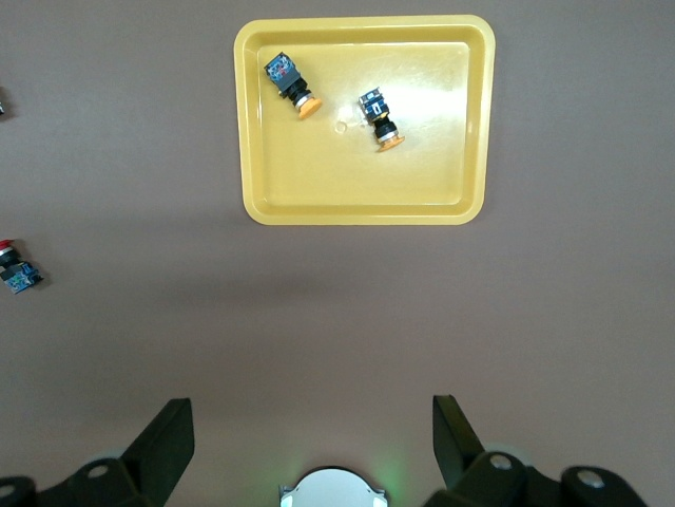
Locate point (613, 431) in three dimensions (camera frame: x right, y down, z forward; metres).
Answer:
(0.447, 0.288, 0.660)

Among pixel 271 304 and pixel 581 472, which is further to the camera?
pixel 271 304

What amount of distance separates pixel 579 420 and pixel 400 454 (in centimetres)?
29.8

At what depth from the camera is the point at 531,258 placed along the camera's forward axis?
59.6 centimetres

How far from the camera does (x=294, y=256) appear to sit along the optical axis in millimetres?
614

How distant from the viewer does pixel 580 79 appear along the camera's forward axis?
1.748ft

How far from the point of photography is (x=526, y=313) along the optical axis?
0.617m

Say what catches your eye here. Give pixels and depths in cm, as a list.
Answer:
- yellow tray (316, 180): 58.6 cm

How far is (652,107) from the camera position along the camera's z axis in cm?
53.6

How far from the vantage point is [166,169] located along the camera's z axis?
0.593 m

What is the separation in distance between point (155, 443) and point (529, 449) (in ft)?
2.366

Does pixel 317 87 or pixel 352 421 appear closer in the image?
pixel 317 87

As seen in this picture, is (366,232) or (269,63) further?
(366,232)

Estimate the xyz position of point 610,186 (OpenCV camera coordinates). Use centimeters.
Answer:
(37.7, -9.6, 56.5)

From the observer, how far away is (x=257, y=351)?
2.156ft

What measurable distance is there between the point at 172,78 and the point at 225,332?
1.250 feet

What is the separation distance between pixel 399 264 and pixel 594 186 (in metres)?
0.293

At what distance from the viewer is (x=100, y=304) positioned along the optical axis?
65.1 cm
